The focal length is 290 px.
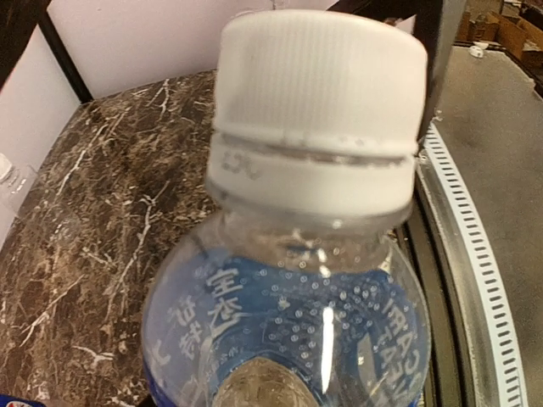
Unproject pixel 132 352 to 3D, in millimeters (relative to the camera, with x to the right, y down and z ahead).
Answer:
(-153, 172, 285)

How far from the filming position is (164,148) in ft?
1.600

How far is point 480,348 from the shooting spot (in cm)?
22.3

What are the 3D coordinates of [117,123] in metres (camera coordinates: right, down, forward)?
(-0.327, -0.180, 0.576)

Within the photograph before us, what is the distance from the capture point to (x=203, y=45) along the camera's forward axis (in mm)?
665

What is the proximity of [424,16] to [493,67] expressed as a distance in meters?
0.742

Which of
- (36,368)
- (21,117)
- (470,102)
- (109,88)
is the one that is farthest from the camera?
(109,88)

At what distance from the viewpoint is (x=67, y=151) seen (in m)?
0.557

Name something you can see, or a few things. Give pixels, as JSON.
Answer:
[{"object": "cap", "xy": [318, 76]}]

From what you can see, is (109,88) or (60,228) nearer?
(60,228)

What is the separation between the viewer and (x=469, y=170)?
1.166 feet

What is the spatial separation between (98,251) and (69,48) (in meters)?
0.658

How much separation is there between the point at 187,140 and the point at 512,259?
526 mm

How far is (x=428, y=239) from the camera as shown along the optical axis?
31.1cm

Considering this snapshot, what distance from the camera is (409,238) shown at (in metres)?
0.318

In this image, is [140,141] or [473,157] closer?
[473,157]

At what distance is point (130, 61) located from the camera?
2.251 ft

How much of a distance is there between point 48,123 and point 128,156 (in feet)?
1.190
